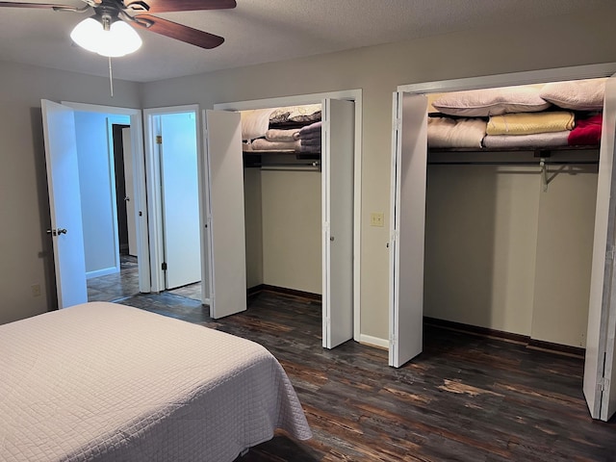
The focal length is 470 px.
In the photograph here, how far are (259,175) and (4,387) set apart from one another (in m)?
3.77

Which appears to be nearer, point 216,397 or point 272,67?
point 216,397

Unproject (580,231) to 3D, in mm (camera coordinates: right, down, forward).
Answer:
(2059, 4, 3523)

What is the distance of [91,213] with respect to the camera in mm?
6301

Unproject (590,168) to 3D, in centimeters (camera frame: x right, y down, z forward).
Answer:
(209, -46, 346)

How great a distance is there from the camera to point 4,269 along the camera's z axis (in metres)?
4.15

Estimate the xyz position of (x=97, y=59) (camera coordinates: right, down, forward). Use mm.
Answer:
(-1799, -1470, 3994)

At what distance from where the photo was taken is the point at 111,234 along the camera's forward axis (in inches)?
257

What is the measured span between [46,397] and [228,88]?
3391 millimetres

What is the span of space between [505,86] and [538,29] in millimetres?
373

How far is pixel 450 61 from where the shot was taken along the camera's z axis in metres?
3.28

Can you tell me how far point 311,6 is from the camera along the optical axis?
105 inches

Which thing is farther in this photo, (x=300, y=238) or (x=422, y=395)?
(x=300, y=238)

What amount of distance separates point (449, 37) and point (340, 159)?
3.81 feet

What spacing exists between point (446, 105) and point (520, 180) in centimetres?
87

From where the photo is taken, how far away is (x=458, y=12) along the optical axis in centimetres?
278

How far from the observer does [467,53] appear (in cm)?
321

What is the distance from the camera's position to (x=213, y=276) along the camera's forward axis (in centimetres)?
446

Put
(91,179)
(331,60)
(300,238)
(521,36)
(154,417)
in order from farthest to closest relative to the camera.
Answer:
1. (91,179)
2. (300,238)
3. (331,60)
4. (521,36)
5. (154,417)

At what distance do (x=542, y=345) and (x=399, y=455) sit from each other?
196 cm

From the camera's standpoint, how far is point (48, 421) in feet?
5.35

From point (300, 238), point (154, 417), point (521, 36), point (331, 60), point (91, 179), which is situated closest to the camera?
point (154, 417)

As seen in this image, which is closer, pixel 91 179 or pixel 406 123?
pixel 406 123
